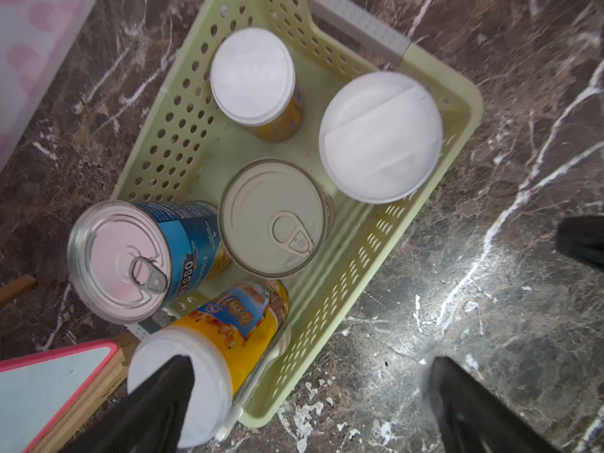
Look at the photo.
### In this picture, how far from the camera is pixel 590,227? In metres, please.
0.078 m

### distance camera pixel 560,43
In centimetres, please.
21.7 cm

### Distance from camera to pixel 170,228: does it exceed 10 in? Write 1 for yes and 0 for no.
0

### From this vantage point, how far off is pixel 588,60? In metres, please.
0.214 m

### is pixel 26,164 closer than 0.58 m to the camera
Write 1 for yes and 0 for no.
1

